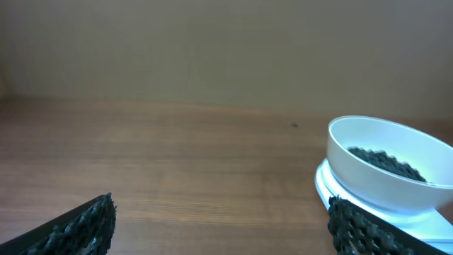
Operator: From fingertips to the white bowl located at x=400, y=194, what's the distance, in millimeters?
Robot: 253
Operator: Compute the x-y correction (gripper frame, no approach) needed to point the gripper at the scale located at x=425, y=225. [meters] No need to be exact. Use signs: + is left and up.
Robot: [-0.25, -0.17]
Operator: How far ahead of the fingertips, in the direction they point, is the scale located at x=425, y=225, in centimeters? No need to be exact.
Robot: 14
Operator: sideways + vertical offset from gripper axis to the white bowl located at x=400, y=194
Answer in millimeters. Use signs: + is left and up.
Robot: [-194, -105]
